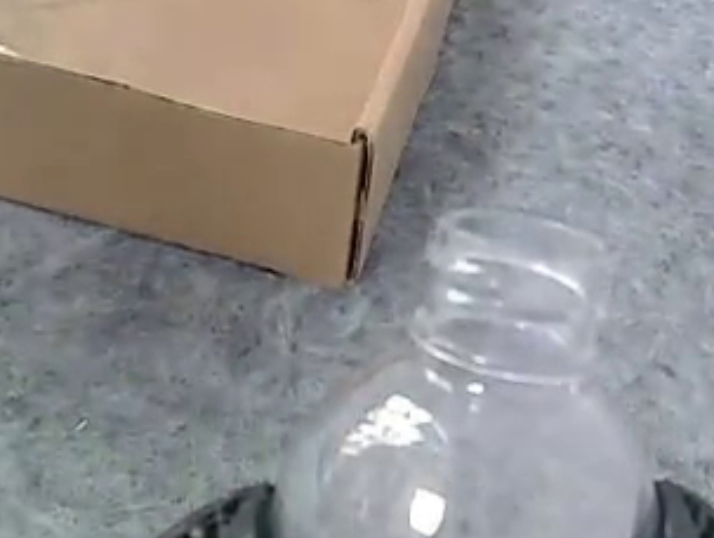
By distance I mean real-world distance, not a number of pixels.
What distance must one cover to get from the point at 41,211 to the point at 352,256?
8.0 cm

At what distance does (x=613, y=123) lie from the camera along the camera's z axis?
0.299m

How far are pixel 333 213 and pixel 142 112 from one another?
0.150 feet

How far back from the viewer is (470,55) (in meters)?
0.311

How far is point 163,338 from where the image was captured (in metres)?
0.251

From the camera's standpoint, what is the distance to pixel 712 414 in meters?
0.245

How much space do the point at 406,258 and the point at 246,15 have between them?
0.320 ft

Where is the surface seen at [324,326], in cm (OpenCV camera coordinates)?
(-0.8, 1.4, 25.4)

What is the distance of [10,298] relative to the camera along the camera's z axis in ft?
0.847

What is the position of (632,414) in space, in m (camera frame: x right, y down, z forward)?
(0.065, 0.034, 0.245)

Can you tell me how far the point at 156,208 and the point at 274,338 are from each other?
4.1 centimetres

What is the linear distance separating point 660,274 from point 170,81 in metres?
0.142

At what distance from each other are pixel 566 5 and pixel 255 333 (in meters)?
0.151

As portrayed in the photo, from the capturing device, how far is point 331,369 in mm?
248

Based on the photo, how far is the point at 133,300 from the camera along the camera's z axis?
0.258 meters

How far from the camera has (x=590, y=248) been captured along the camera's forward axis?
0.271 m

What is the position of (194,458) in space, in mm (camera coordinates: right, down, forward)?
(-35, 41, 234)

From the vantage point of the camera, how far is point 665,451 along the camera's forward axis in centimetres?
23.9
